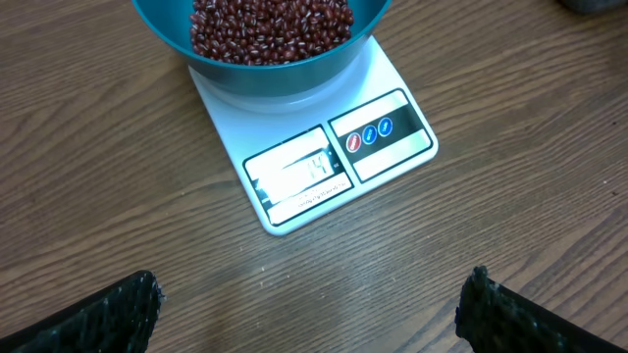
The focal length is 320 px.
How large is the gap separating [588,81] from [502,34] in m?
0.087

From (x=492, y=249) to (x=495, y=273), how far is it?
0.69 inches

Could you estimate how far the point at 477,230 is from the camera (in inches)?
9.78

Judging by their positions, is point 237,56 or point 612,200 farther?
point 612,200

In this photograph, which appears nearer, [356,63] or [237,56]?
[237,56]

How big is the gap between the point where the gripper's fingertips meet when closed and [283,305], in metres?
0.151

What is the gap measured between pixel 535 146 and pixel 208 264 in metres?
0.285

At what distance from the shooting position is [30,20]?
0.991 feet

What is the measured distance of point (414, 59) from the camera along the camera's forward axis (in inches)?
11.50

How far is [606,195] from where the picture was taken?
10.14 inches

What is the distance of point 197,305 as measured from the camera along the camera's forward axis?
231mm

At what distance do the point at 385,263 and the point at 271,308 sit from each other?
9.1 centimetres

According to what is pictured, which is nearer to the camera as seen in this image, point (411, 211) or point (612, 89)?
point (411, 211)

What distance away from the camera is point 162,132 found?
0.269 meters

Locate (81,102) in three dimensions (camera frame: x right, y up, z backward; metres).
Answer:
(-0.205, 0.066, -0.277)

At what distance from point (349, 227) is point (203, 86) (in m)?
0.162

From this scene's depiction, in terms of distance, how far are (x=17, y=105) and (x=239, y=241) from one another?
23.5cm

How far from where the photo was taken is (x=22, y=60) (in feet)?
0.949

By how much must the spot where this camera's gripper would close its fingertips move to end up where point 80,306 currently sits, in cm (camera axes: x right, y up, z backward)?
(-5.1, 0.5, 2.5)

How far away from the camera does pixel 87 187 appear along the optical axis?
0.255 metres

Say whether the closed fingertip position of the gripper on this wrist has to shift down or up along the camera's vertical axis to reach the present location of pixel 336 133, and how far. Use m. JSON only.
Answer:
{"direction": "up", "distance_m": 0.068}

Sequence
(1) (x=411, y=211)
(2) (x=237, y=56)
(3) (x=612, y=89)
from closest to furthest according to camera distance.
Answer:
(2) (x=237, y=56), (1) (x=411, y=211), (3) (x=612, y=89)

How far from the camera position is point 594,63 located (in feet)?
0.962

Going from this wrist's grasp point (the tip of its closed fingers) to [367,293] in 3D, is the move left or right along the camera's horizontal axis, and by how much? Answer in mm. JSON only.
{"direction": "right", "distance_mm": 40}

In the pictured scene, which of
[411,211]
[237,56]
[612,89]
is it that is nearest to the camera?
[237,56]

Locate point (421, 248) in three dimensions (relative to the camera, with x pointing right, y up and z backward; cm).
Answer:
(8.2, -5.5, -24.4)

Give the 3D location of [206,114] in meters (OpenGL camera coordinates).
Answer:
(-0.093, 0.055, -0.274)
